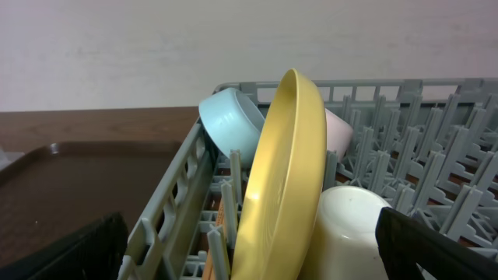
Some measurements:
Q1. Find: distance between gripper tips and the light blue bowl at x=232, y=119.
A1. 229 millimeters

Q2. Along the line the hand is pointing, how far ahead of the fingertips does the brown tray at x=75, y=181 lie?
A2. 255 millimeters

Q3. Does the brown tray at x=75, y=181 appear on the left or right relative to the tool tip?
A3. left

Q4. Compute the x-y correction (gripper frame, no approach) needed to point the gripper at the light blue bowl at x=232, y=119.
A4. left by 19 millimeters and down by 38 millimeters

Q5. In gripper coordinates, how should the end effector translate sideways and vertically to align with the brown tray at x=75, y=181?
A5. left by 270 millimeters and down by 152 millimeters

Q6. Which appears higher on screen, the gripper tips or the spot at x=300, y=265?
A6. the gripper tips

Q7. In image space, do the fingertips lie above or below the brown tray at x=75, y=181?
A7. below

